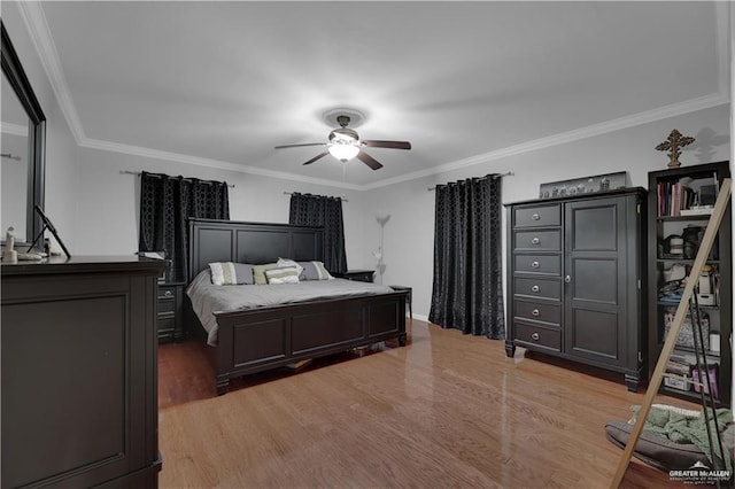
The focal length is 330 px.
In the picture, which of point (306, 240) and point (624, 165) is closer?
point (624, 165)

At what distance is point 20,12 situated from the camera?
1.64 meters

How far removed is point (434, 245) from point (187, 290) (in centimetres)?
336

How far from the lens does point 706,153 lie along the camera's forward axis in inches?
107

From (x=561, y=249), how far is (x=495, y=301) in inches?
48.6

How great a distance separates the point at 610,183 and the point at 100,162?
5526mm

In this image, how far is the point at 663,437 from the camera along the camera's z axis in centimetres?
183

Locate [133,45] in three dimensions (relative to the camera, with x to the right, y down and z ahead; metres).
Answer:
(-1.41, -1.20, 1.98)

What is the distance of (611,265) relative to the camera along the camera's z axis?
282cm

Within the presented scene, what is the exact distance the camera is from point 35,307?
1.01 meters

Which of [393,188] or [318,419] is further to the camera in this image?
[393,188]

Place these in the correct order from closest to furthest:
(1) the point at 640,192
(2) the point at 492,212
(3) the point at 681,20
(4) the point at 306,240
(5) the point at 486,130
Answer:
(3) the point at 681,20 → (1) the point at 640,192 → (5) the point at 486,130 → (2) the point at 492,212 → (4) the point at 306,240

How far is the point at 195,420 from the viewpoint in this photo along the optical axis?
218 cm

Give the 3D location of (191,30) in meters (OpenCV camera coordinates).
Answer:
(-0.99, -1.21, 1.85)

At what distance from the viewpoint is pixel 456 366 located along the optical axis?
3.15m

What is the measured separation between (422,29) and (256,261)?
3.76 m

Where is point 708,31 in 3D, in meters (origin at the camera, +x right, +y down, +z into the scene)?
(1.93, -1.20, 1.85)

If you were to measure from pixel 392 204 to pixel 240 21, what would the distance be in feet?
13.4

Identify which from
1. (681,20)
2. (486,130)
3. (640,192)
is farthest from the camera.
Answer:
(486,130)

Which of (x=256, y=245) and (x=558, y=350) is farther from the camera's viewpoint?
(x=256, y=245)

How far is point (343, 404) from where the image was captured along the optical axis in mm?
2410

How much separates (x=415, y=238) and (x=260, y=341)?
3.14m

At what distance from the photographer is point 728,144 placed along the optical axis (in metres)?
2.62
